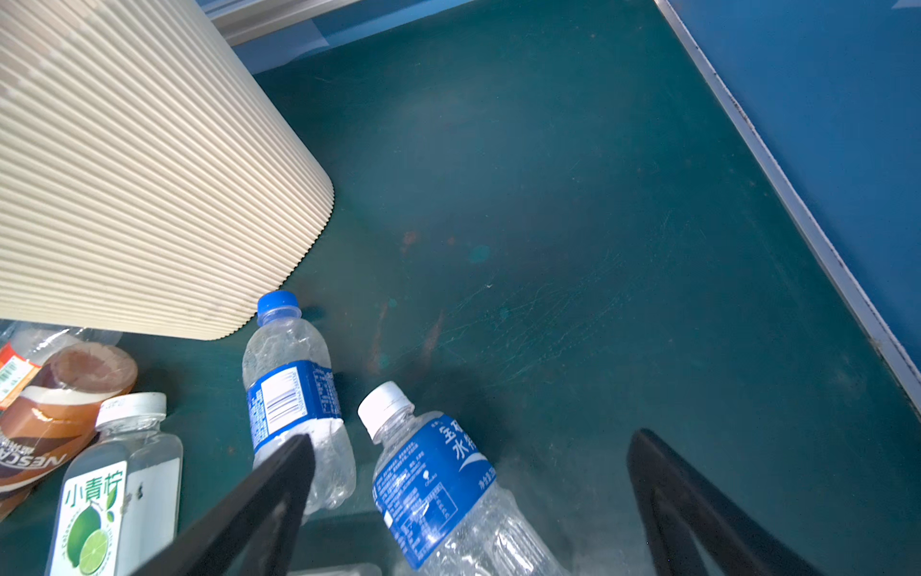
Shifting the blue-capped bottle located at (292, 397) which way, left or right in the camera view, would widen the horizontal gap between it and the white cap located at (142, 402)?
Right
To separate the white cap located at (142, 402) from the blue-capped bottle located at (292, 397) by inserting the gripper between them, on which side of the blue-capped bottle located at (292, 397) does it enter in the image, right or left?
Left
